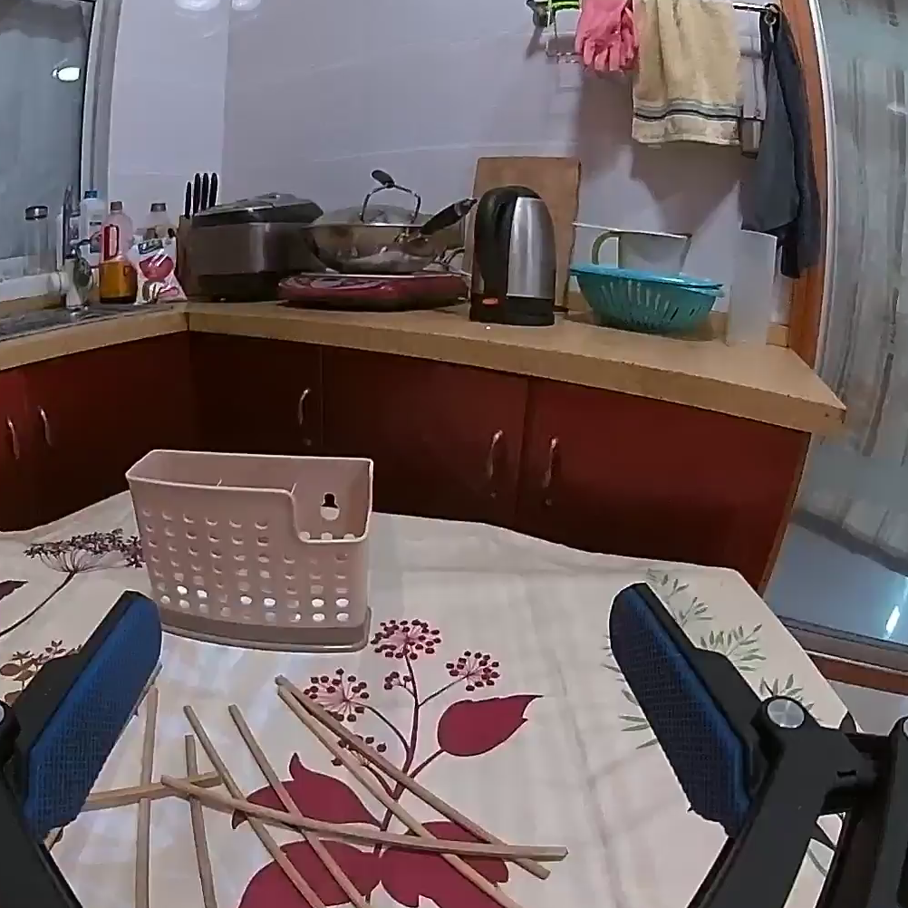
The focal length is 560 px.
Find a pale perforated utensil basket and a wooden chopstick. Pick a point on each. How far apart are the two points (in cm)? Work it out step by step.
Pale perforated utensil basket: at (254, 545), depth ≈ 39.5 cm
Wooden chopstick: at (275, 778), depth ≈ 30.2 cm
Gap across the image ≈ 13.9 cm
Depth gap = 39.5 - 30.2 = 9.3 cm
Distance = sqrt(gap across the image^2 + depth gap^2) = sqrt(13.9^2 + 9.3^2) = 16.7 cm
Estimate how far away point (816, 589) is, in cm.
117.9
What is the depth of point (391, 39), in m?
1.222
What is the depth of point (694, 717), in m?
0.072
